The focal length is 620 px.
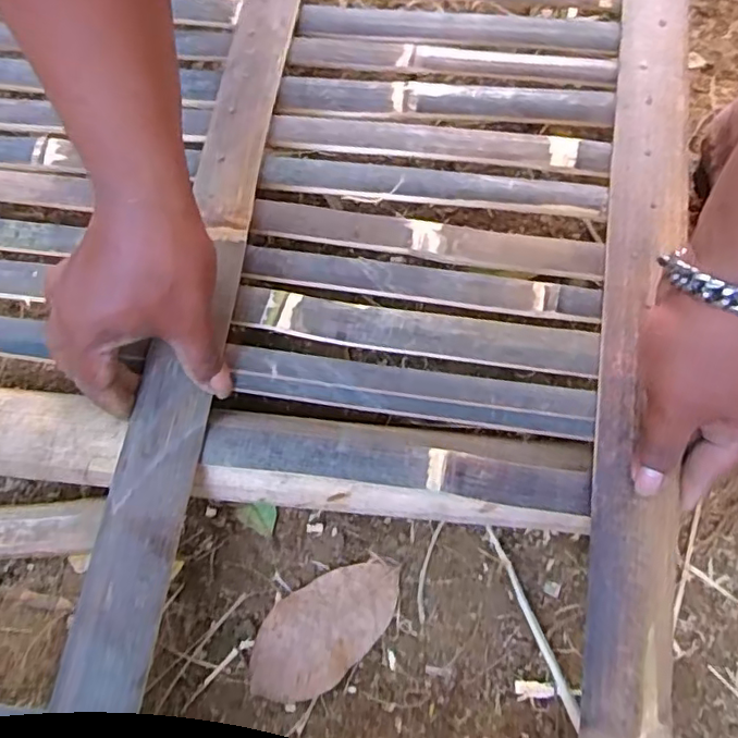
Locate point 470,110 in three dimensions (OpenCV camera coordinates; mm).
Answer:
(74, -188, 453)

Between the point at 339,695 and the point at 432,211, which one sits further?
the point at 432,211

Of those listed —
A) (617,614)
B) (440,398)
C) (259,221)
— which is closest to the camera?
(617,614)

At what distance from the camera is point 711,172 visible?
47.2 cm

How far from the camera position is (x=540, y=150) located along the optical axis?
43.7 centimetres

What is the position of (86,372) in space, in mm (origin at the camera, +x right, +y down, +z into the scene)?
(-156, 2, 345)

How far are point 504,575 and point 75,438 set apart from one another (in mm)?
297

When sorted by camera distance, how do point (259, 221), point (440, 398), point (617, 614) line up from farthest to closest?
point (259, 221) → point (440, 398) → point (617, 614)

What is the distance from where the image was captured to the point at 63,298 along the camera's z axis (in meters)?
0.341

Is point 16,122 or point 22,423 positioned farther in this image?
point 16,122

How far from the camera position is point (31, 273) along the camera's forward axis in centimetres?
43.1

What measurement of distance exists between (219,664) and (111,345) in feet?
0.741

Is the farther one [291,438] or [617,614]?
[291,438]

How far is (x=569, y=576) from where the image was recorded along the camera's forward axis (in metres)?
0.428

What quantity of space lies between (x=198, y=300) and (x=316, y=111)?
200mm

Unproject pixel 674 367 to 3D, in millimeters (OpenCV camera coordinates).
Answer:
(153, -1, 313)

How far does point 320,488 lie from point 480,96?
30.0 centimetres

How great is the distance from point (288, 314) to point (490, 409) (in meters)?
0.145

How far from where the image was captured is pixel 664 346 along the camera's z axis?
0.316m

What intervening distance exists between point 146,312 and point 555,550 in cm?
31.0

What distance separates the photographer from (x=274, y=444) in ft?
1.263

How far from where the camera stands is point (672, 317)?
0.315 m

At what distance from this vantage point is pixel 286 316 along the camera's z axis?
1.354 ft
